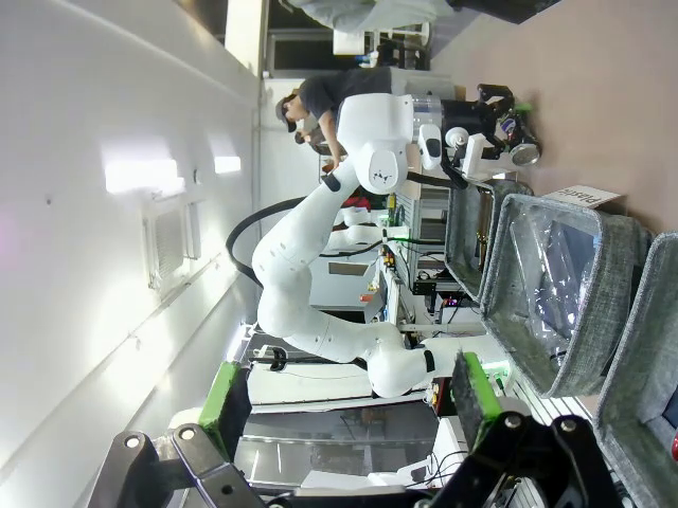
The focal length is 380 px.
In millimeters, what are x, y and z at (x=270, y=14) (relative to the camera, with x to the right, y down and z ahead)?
(-1027, -3674, 4853)

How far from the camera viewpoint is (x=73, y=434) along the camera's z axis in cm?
151.2

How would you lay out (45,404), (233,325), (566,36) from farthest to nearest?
(233,325) → (45,404) → (566,36)

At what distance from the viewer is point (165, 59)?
2.59 metres

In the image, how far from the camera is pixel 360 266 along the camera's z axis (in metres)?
3.19

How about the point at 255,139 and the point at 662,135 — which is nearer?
the point at 662,135

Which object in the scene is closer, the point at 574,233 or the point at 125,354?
the point at 574,233

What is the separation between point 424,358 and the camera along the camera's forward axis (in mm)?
994

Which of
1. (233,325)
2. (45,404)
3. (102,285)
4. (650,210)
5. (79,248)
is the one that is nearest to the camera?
(650,210)

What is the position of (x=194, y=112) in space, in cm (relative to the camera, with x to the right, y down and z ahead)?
(-136.2, -139.0, 325.4)

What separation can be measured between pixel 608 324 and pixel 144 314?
105.18 inches

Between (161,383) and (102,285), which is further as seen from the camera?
(161,383)

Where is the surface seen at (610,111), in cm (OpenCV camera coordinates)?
(36.2, -19.9, 39.6)

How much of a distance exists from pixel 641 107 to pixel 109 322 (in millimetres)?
2471

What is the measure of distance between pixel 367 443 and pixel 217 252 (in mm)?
2537

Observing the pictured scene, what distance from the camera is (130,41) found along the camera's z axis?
205.3 cm

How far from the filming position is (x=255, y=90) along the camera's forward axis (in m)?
4.98

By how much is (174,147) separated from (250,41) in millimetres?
2759

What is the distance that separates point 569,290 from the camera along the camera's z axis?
0.51 meters

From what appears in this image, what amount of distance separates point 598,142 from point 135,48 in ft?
9.16

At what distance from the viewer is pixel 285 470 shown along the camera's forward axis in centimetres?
331.2

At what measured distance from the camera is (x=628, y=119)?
1.184 ft

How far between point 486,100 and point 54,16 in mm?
2075
